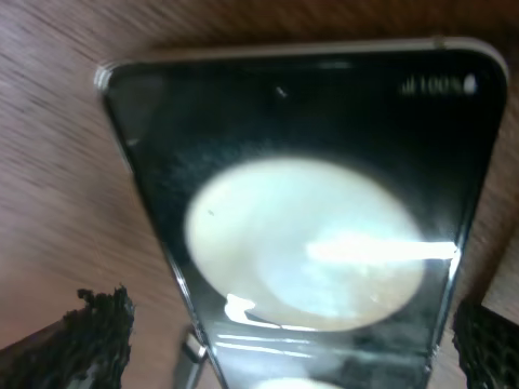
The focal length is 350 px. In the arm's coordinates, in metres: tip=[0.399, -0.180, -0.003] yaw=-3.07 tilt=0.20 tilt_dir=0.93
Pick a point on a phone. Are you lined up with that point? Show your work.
Phone: at (306, 149)
Spot straight below the gripper: (297, 318)
Offset right in the image: about 0.002 m
Offset up in the image: about 0.051 m
Image right, in the arm's axes = (cos(yaw), sin(yaw)) = (cos(-3.07), sin(-3.07)) = (-0.997, -0.072)
Image up, in the arm's axes = (-sin(yaw), cos(yaw)) = (0.072, -0.997)
Move = offset right * image right + offset up * image up = 0.002 * (-0.997, -0.072) + 0.051 * (0.072, -0.997) = (0.002, -0.051) m
Target = tip + move = (0.399, -0.180) + (0.002, -0.051) = (0.401, -0.231) m
Distance to move = sqrt(0.002^2 + (-0.051)^2) = 0.051 m
Lined up (within 0.02 m)? 0.051 >= 0.02, so no
